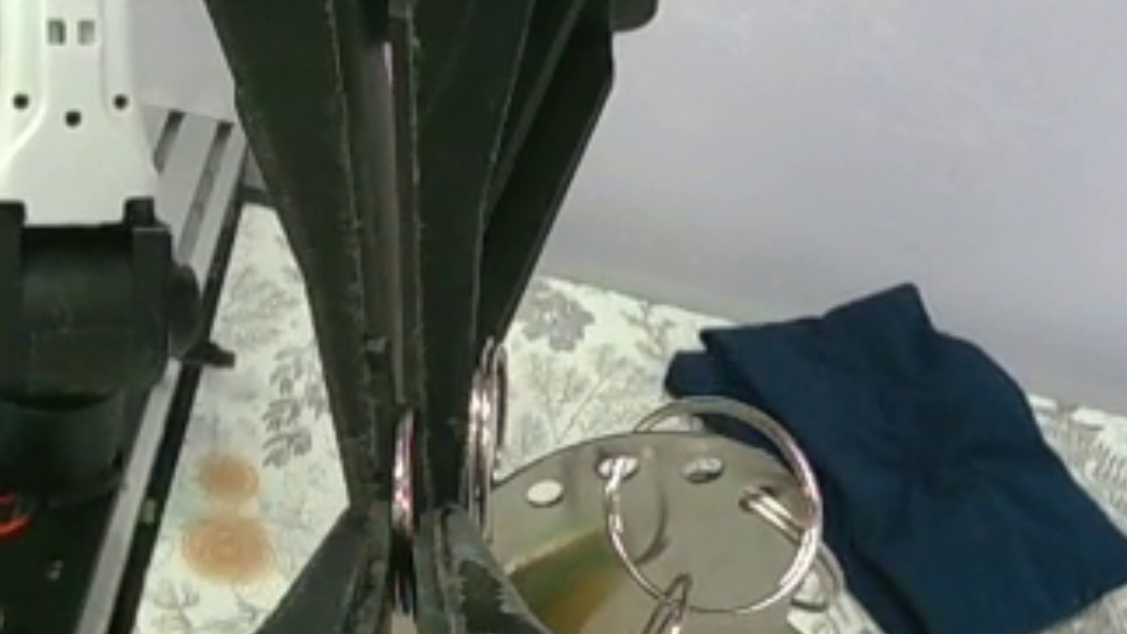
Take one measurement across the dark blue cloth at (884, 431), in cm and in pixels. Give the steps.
Actual size ≈ 20.6 cm
Opposite edges: (790, 324), (1053, 624)
Size in the image = sqrt((1053 - 790)^2 + (624 - 324)^2) = 399 px
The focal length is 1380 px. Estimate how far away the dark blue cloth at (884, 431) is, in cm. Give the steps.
Depth = focal length * actual size / size in the image = 1380 * 20.6 / 399 = 71.2 cm
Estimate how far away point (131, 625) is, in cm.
55.8
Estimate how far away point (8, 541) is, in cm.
55.9
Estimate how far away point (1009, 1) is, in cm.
74.9
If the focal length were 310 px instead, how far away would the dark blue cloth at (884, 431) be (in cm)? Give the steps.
Depth = focal length * actual size / size in the image = 310 * 20.6 / 399 = 16.0 cm
